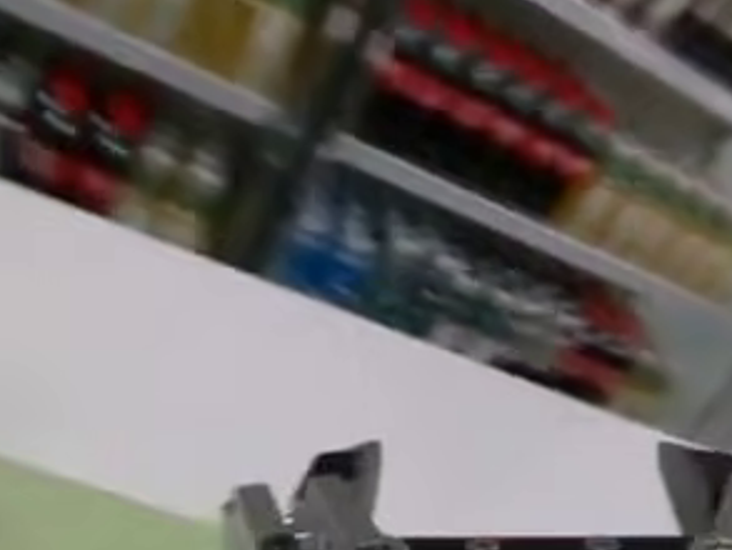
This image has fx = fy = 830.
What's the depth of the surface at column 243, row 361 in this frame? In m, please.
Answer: Around 0.50 m.
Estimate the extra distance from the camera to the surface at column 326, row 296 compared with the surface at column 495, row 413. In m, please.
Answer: Around 0.82 m.
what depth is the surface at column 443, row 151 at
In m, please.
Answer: Around 1.37 m.
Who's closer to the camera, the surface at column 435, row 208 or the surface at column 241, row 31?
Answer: The surface at column 241, row 31.
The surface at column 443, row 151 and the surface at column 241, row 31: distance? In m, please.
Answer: Around 0.37 m.
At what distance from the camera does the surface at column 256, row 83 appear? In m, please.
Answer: Around 1.25 m.
